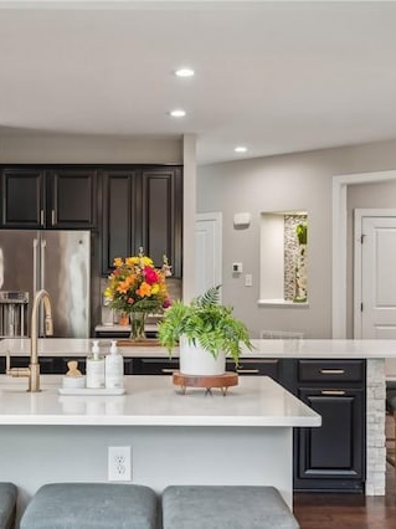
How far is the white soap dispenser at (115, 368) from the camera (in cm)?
267.4
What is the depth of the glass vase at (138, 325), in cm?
444.1
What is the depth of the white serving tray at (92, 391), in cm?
265.8
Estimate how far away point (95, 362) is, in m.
2.70
